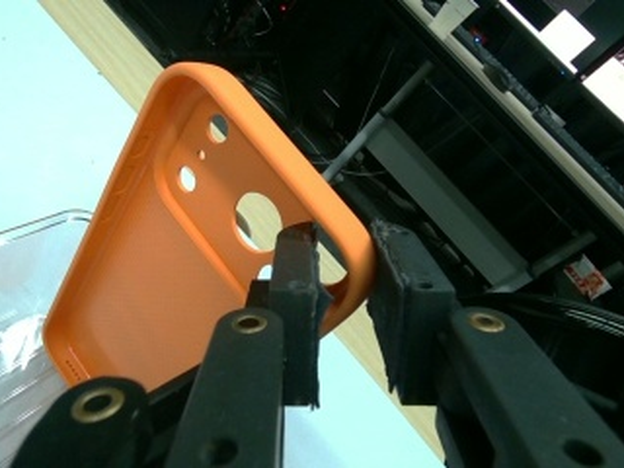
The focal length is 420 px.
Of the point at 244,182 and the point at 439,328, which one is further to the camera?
the point at 244,182

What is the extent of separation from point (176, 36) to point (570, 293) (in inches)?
68.23

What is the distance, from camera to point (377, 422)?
11.13 inches

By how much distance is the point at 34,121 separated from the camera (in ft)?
0.85

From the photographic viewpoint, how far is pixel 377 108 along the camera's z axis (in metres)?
1.73

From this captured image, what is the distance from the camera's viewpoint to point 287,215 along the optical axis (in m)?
0.10

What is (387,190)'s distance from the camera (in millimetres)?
1998

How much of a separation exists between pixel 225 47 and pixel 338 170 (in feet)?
2.31

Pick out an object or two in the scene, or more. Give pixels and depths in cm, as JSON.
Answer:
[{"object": "orange phone case", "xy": [186, 242], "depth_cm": 11.7}]

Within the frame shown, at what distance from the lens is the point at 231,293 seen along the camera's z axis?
111mm

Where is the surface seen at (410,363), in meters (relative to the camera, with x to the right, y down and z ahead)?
(0.017, 0.023, 0.075)

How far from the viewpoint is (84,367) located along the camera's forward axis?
0.17 metres

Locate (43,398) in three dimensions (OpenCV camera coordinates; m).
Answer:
(-0.112, 0.069, 0.173)

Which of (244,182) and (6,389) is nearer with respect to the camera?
(244,182)

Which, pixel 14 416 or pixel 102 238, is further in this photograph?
pixel 14 416

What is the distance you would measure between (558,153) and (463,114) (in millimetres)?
612

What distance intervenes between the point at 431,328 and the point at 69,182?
0.24 m

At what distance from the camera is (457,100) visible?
150.7cm
